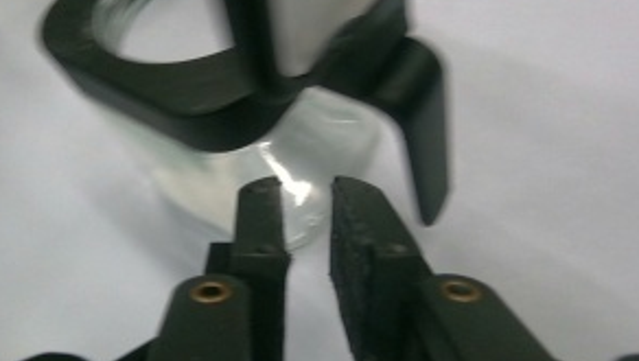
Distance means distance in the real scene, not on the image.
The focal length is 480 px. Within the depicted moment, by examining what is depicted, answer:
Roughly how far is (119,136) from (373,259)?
167 mm

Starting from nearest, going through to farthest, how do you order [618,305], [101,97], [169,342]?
[169,342], [101,97], [618,305]

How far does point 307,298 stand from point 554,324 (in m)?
0.07

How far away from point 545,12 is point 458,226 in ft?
0.34

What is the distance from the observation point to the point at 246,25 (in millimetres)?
69

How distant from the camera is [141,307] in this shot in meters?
0.16

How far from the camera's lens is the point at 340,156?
0.18m

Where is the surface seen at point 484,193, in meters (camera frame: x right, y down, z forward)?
(0.055, 0.005, 0.166)

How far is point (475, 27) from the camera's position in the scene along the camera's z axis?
0.20 m

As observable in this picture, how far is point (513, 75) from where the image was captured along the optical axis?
0.19m

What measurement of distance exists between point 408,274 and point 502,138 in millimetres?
116

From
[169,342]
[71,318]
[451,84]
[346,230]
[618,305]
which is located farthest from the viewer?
[451,84]

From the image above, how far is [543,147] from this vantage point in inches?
6.76

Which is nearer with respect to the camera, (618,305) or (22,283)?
(618,305)

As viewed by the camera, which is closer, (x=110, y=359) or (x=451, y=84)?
(x=110, y=359)

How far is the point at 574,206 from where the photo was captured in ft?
0.52

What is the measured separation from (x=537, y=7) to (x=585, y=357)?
0.14 m

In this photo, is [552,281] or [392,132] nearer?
[552,281]

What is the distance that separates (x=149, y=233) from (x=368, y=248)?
124 mm

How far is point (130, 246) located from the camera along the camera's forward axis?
0.18 meters

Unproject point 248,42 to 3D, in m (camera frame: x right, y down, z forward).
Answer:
(-0.011, -0.021, 0.071)

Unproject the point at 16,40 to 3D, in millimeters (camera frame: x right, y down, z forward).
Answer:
(-174, -81, 258)

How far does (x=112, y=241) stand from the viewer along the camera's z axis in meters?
0.18
